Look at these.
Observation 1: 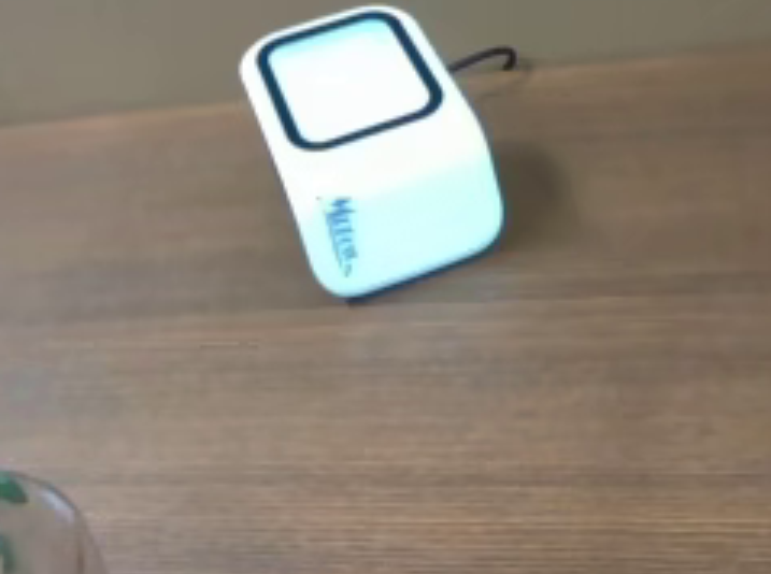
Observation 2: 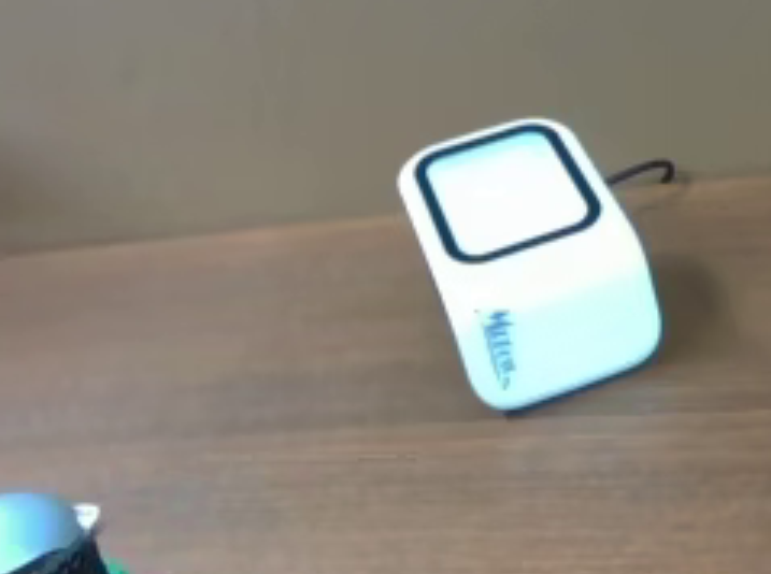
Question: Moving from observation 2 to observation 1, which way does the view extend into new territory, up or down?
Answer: down

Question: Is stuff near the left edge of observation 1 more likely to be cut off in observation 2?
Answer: no

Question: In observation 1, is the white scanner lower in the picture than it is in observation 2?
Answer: no

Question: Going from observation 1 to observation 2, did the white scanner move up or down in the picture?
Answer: down

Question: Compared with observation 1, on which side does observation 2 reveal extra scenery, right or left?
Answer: left

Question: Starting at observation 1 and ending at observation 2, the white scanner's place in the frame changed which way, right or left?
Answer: right

